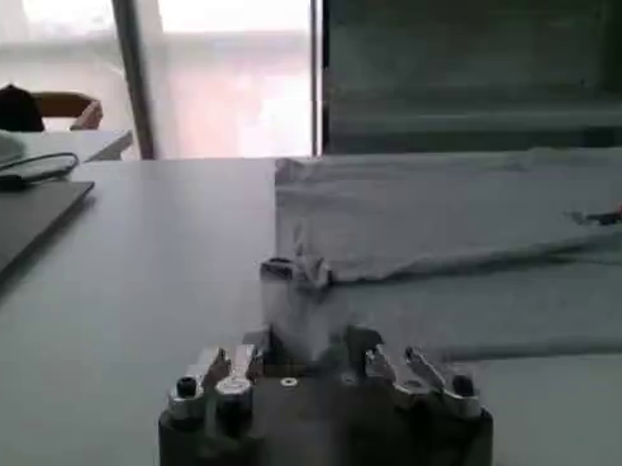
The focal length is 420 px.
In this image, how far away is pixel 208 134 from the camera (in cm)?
168.2

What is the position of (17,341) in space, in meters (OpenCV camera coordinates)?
(-0.168, 0.062, 0.226)

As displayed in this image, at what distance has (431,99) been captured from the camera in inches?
48.71

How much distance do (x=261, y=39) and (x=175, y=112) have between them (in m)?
0.442

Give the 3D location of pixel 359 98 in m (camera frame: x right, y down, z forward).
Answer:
(0.143, -0.409, 1.283)

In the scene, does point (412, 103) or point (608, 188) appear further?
point (412, 103)

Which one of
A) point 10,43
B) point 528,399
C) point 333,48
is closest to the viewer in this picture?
point 528,399

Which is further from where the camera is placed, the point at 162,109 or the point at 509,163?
the point at 162,109

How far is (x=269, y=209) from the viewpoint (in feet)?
1.294

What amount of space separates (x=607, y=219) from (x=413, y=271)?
0.198m

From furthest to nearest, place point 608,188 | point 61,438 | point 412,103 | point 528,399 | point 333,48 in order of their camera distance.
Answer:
point 333,48, point 412,103, point 608,188, point 528,399, point 61,438

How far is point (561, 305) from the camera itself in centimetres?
25.8

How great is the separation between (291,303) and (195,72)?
5.060 ft

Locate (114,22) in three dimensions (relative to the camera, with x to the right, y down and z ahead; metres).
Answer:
(-0.727, -0.779, 1.502)

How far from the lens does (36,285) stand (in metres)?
0.278

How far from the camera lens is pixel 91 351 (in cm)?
21.9

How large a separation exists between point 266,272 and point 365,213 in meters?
0.132

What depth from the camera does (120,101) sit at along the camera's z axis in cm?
164.1

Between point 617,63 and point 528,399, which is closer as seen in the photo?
point 528,399

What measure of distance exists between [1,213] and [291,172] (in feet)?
0.954

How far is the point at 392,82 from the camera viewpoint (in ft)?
4.567

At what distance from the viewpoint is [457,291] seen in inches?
10.69

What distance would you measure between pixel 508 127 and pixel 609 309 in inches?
36.82
